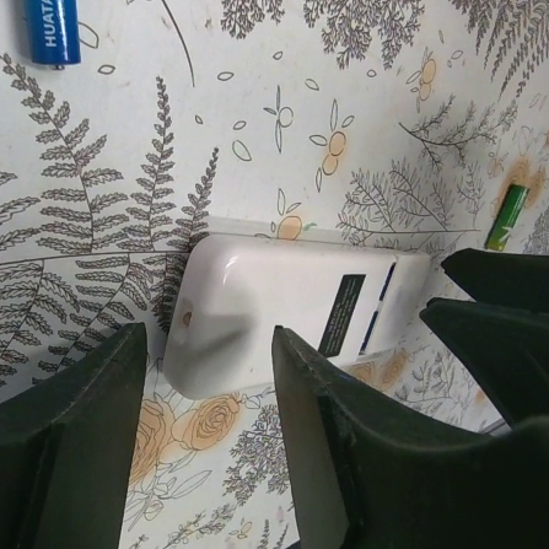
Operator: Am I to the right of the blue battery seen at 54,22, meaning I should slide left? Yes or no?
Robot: Yes
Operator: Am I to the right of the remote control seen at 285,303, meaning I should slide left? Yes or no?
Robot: No
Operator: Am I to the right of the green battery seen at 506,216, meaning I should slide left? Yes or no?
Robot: No
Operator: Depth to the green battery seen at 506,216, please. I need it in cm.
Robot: I'd say 30.5 centimeters.
